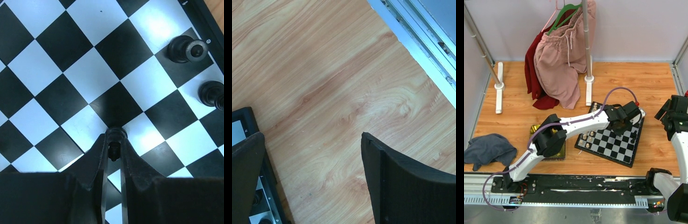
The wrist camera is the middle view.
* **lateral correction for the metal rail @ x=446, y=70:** right
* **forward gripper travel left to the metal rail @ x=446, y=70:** 144 millimeters
